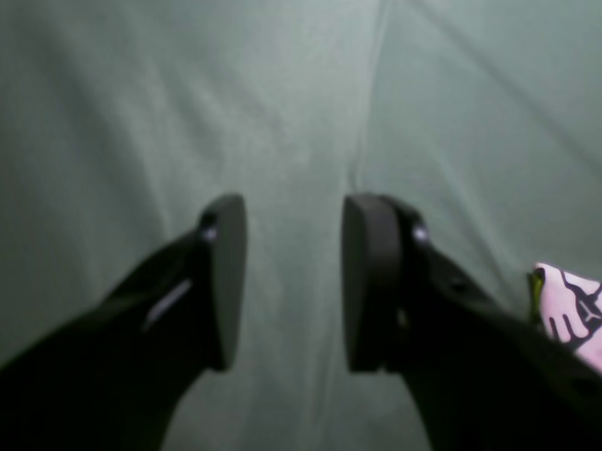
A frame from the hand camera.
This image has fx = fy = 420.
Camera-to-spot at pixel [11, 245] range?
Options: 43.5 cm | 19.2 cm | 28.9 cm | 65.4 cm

19.2 cm

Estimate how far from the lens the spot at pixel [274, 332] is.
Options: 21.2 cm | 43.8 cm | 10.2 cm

21.2 cm

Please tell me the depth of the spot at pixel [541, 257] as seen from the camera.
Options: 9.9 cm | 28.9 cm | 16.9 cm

28.9 cm

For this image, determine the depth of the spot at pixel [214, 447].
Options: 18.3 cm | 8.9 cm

18.3 cm

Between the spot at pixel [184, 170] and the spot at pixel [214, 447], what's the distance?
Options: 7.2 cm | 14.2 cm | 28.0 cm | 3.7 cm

14.2 cm

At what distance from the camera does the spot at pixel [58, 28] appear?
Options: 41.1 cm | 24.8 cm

24.8 cm

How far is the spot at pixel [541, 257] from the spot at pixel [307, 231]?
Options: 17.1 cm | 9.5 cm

17.1 cm

